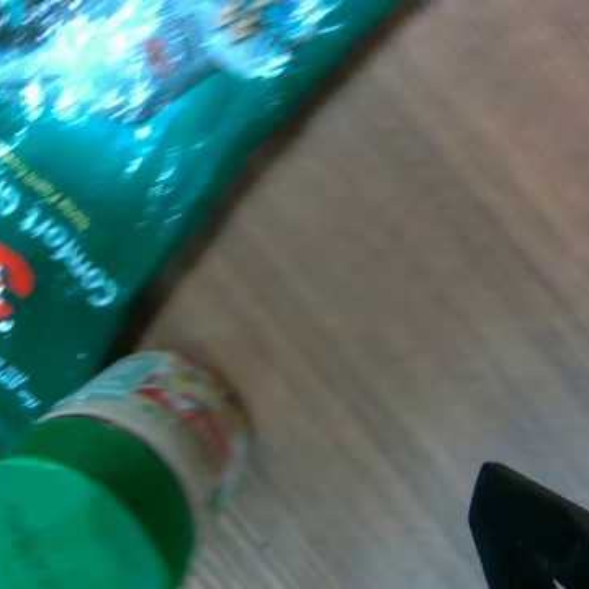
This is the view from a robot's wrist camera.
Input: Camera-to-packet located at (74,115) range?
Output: 17.9 centimeters
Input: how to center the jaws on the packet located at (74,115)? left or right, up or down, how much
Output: left: 4.8 centimeters, then up: 5.1 centimeters
